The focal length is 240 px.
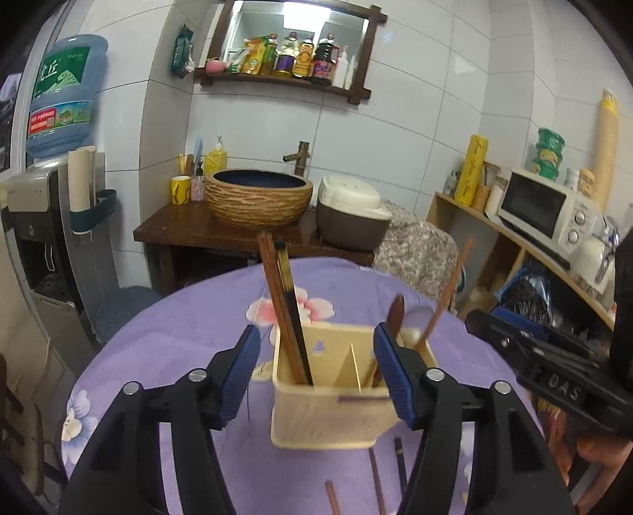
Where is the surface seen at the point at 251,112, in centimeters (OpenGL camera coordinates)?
(-28.7, 66.6, -88.1)

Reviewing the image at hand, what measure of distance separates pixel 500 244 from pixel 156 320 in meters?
1.287

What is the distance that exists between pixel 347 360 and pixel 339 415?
2.42 inches

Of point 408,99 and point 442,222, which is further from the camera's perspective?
point 442,222

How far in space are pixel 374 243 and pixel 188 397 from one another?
73.5 centimetres

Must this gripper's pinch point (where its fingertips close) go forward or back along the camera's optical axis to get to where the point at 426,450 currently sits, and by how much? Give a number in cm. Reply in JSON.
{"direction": "back", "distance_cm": 8.5}

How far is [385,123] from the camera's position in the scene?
3.192 feet

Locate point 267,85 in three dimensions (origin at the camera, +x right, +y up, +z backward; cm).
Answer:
(-21.4, 77.8, -82.6)

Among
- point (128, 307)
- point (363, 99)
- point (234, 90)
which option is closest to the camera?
point (128, 307)

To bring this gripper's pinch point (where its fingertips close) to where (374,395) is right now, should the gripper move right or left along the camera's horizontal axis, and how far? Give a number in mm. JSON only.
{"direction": "right", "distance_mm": 43}

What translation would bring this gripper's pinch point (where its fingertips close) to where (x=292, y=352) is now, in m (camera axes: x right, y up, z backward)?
(-0.021, -0.040, -0.071)

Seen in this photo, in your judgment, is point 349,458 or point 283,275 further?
point 349,458

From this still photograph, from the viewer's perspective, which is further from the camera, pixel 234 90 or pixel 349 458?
pixel 234 90

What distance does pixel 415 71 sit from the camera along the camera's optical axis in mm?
833

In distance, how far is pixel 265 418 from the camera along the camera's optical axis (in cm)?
25.7

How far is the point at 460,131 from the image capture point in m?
1.009

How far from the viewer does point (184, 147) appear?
2.931 ft

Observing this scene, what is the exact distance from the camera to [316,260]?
1.924ft

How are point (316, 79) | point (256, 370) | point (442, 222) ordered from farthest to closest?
point (442, 222) > point (316, 79) > point (256, 370)

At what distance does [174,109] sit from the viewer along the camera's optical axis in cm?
67.6

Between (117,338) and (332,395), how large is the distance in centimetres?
35.6

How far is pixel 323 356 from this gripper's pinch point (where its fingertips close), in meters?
0.112

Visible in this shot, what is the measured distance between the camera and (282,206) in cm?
70.9

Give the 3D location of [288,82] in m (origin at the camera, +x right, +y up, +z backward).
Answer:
(-0.118, 0.747, -0.782)

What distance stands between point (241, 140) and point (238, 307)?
835 mm

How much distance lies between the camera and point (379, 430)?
0.213 meters

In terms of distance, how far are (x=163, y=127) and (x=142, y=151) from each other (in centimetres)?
16.5
